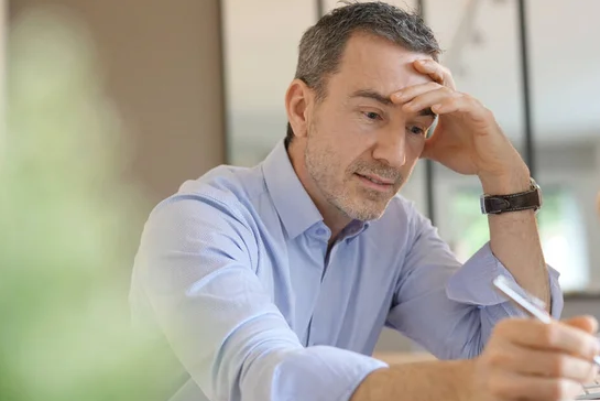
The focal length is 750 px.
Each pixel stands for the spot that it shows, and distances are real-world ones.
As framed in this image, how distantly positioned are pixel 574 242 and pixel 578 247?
27mm

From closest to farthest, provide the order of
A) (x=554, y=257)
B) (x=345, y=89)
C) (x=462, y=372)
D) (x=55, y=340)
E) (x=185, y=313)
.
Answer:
(x=55, y=340) < (x=462, y=372) < (x=185, y=313) < (x=345, y=89) < (x=554, y=257)

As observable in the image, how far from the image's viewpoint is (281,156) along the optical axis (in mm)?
1388

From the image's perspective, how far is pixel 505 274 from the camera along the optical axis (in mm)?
1336

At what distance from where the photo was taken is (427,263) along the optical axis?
144 centimetres

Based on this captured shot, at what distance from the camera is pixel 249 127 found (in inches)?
136

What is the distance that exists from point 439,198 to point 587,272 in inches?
28.7

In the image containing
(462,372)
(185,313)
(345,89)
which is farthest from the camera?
(345,89)

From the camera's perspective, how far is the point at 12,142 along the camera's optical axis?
24 cm

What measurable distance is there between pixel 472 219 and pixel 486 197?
6.37 feet

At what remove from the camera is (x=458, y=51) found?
3439 millimetres

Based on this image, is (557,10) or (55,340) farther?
(557,10)

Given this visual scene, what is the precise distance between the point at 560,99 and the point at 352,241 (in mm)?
2353

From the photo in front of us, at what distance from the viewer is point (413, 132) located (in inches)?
53.0

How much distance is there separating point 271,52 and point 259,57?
0.21ft

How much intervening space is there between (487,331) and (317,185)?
405 mm

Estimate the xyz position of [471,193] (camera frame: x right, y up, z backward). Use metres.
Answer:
(0.76, 0.03, -3.31)

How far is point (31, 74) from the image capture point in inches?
8.9

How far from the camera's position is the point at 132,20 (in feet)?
11.6

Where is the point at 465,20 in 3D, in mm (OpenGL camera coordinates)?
(774, 843, -3488)

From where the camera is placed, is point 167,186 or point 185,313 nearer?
point 185,313

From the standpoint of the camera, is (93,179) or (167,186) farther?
(167,186)

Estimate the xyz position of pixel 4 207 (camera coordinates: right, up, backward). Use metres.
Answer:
(-0.09, 0.00, -0.22)
